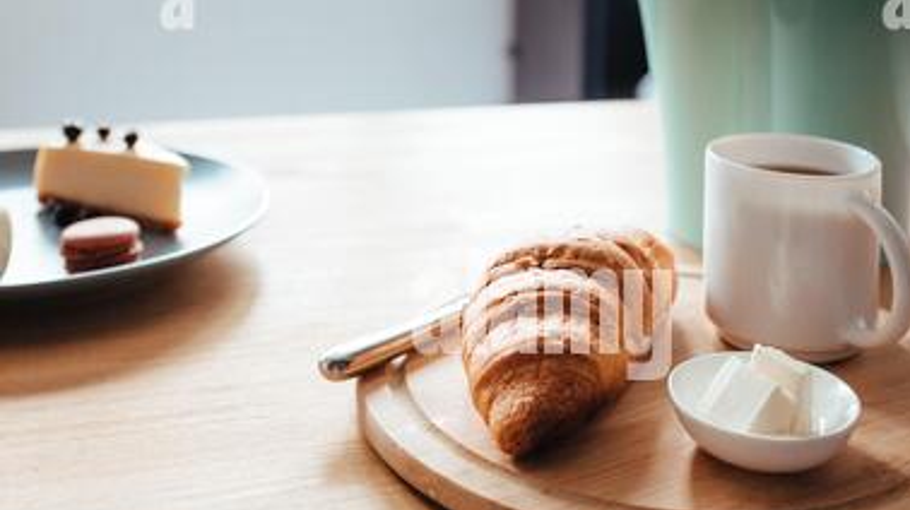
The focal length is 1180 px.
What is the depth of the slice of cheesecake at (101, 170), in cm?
93.7
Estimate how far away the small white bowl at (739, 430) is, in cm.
57.3
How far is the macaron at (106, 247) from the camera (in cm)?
82.8
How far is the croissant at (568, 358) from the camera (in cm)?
63.0
